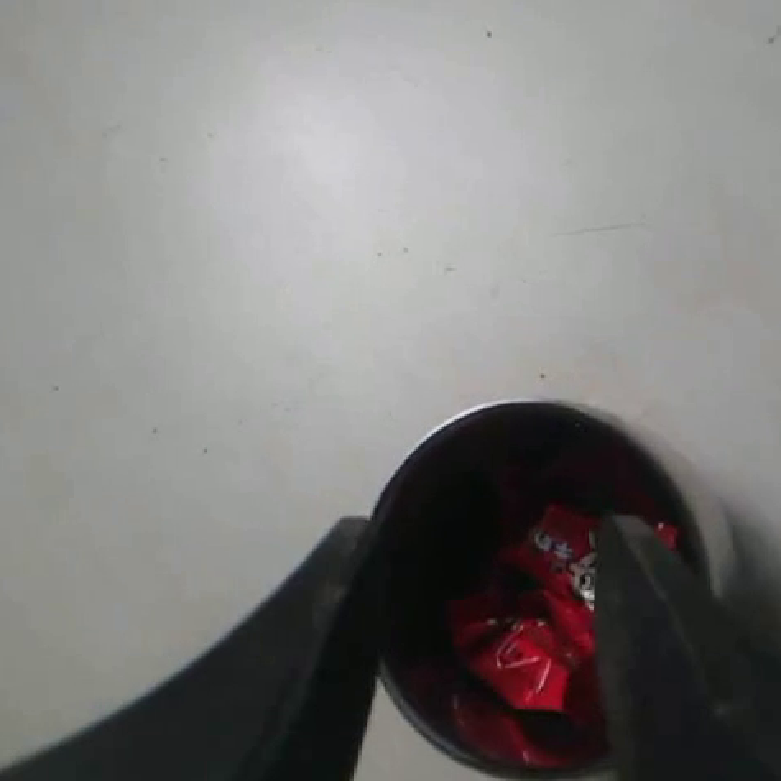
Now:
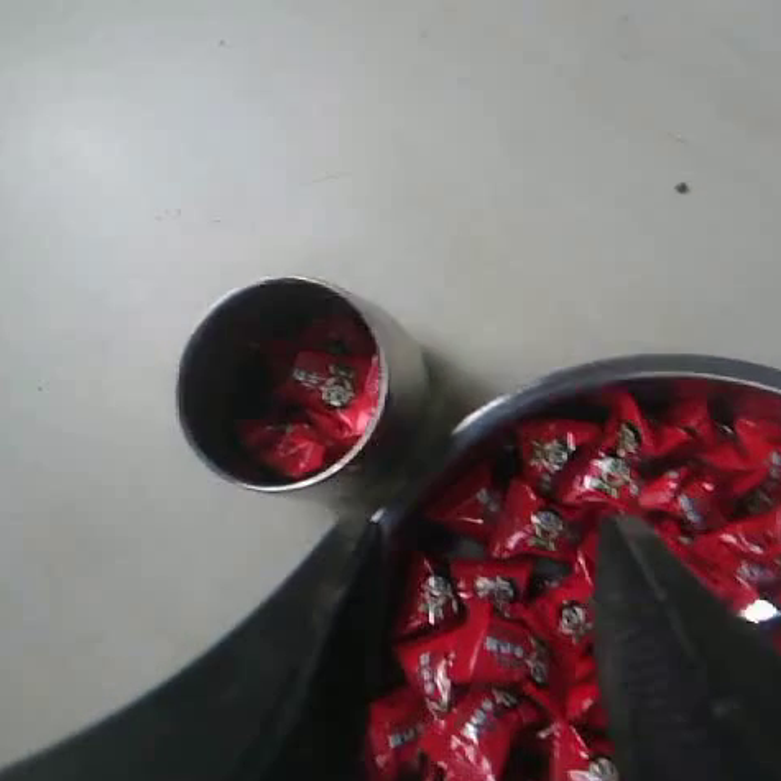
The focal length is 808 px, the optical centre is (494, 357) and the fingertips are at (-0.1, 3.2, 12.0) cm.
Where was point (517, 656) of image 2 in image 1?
out of view
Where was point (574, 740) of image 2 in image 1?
out of view
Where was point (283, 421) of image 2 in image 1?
[510, 611]
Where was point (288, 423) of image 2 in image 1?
[516, 615]
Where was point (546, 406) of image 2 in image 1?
out of view
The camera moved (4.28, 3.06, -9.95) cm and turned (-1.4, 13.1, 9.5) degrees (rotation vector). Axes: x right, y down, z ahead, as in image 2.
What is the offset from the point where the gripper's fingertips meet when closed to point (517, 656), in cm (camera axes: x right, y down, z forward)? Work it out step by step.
In image 1: out of view, so can't triangulate
Depth by eye ≈ 27.1 cm
Right of the camera = (x − centre x) × depth ÷ focal length = (517 − 494) × 27.1 ÷ 808 = 0.8 cm
Down from the camera = (y − centre y) × depth ÷ focal length = (656 − 357) × 27.1 ÷ 808 = 10.0 cm
From the fingertips = (right, down, depth) − fingertips = (0.8, 10.0, 27.1) − (-0.1, 3.2, 12.0) = (0.9, 6.8, 15.1) cm
Is that point where the fingertips would close? no
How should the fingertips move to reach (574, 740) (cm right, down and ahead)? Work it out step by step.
In image 1: out of view, so can't triangulate
Depth by eye ≈ 27.2 cm
Right of the camera = (x − centre x) × depth ÷ focal length = (574 − 494) × 27.2 ÷ 808 = 2.7 cm
Down from the camera = (y − centre y) × depth ÷ focal length = (740 − 357) × 27.2 ÷ 808 = 12.9 cm
From the fingertips = (right, down, depth) − fingertips = (2.7, 12.9, 27.2) − (-0.1, 3.2, 12.0) = (2.8, 9.7, 15.2) cm
Is that point where the fingertips would close? no
